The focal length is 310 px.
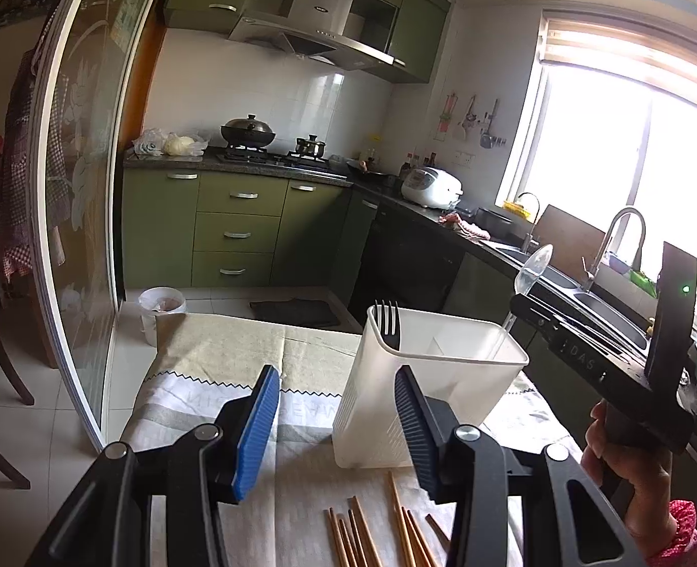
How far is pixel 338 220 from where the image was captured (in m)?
1.852

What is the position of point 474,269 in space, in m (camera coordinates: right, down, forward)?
(0.470, -0.057, 1.100)

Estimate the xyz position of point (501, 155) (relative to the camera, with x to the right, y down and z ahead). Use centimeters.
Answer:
(87.3, -73.5, 152.2)

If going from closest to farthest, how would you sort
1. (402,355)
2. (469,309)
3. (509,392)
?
(402,355) < (509,392) < (469,309)

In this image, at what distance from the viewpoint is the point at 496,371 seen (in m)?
0.224

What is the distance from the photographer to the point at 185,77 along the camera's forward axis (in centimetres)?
142.5

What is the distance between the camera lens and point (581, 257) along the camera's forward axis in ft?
3.724

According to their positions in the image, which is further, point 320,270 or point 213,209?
point 320,270

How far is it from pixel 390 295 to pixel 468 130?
117.3 cm

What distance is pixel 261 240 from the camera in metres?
1.683

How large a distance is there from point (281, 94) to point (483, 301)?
1.783 metres

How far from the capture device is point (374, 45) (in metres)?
1.645

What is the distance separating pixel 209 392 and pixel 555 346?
33.1 centimetres

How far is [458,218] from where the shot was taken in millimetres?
1162

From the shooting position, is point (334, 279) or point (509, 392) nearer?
point (509, 392)

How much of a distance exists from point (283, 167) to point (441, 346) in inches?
59.61

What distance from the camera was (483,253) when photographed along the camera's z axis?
1061 millimetres
